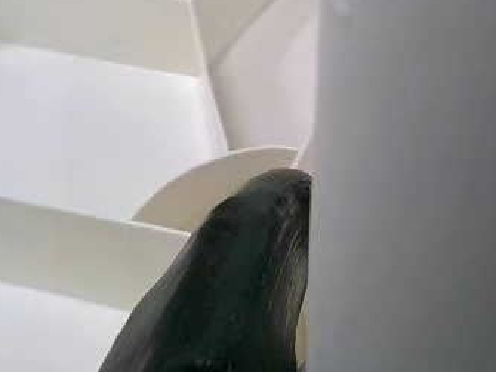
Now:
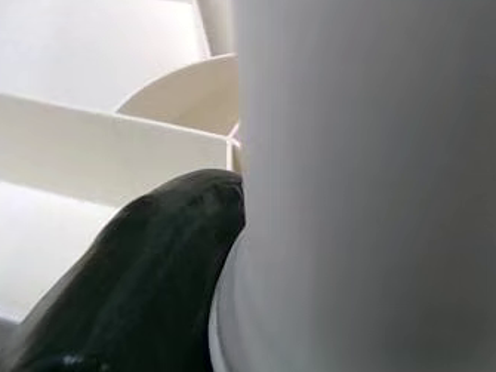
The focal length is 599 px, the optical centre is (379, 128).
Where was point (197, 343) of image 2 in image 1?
on the gripper
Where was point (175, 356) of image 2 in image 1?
on the gripper
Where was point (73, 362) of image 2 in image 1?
on the gripper
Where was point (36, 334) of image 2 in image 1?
on the gripper
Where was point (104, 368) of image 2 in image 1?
on the gripper
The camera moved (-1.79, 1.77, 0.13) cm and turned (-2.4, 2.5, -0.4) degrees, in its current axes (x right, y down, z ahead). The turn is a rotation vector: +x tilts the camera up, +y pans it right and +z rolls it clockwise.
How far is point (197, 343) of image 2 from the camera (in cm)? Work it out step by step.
Match in image 1: it moves with the camera, so can't triangulate
Depth by eye ≈ 6.6 cm
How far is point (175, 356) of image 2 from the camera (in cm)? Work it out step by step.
Match in image 1: it moves with the camera, so can't triangulate
Depth by eye ≈ 6.3 cm
